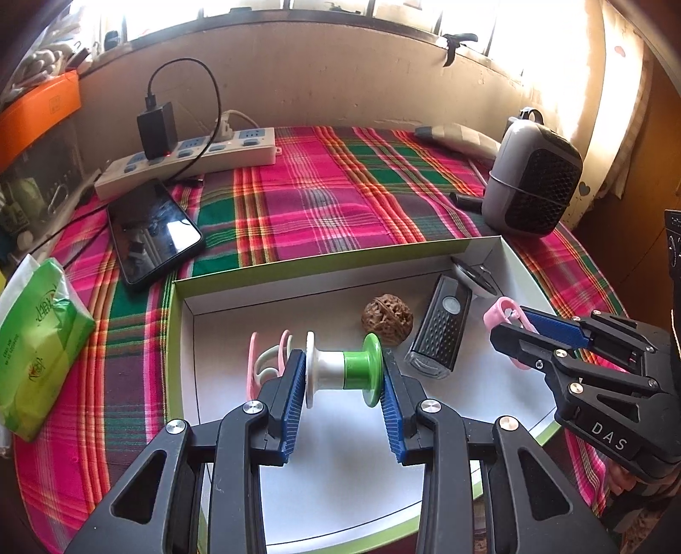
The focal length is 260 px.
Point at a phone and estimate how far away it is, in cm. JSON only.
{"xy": [154, 235], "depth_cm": 18.1}
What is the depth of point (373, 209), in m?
0.242
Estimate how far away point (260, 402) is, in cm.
7.9
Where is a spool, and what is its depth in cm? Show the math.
Position in the image: (327, 370)
Edge pixels: (306, 370), (382, 370)
Apparent size = 382 - 306 = 76 px
Real size ≈ 3.0 cm
Distance = focal length × real size / apparent size = 260 × 3.0 / 76 = 10.3 cm
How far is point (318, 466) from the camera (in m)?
0.110
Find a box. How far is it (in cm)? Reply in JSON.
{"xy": [341, 495], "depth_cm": 10.2}
